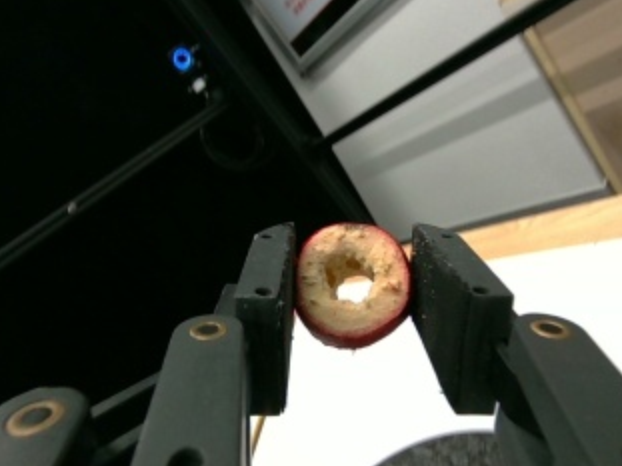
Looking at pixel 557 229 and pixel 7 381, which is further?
pixel 7 381

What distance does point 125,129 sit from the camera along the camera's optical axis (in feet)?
4.51

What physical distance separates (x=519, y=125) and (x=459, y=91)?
0.22 metres

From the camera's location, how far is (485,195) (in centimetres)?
155.7

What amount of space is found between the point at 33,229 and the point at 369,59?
3.909ft

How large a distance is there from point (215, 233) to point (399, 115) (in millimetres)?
783

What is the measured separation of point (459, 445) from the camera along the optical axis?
255mm

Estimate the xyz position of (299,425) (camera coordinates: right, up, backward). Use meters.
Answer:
(-0.011, -0.185, -0.417)

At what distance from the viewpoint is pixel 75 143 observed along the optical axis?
1.29 m

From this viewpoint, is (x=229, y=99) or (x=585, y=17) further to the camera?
(x=229, y=99)

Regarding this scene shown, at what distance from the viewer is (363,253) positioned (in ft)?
0.30

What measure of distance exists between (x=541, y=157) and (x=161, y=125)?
4.051ft

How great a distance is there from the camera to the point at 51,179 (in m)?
1.24

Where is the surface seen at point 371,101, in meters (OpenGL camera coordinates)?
(0.227, 0.497, -1.635)

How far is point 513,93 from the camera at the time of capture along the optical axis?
1303 mm

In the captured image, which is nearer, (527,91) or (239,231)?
(527,91)

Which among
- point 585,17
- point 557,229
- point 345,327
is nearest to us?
point 345,327

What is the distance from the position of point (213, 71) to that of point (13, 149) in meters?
0.67

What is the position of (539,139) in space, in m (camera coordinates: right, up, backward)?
(0.710, 0.292, -1.336)

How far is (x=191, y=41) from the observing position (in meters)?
1.52

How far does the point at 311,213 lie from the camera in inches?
67.23

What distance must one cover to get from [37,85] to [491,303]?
4.910ft

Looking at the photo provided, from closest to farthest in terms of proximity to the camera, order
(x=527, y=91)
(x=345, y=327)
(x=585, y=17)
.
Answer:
(x=345, y=327)
(x=585, y=17)
(x=527, y=91)
